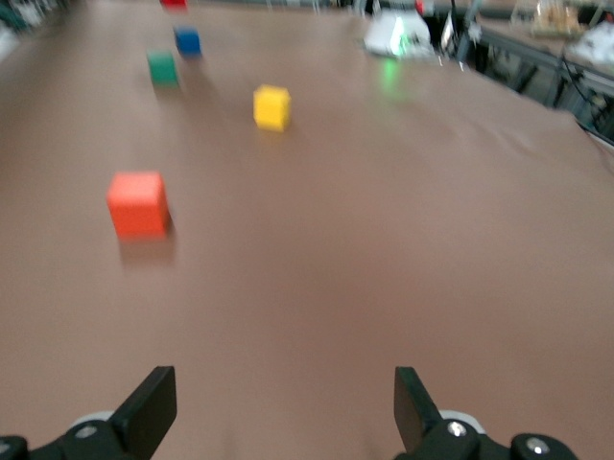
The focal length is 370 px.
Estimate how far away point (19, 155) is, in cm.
52.0
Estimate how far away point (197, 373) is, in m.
0.294
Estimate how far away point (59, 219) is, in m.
0.421
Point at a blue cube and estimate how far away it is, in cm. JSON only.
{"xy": [186, 35], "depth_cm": 94.5}
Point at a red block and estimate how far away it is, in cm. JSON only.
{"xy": [135, 195], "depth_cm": 38.4}
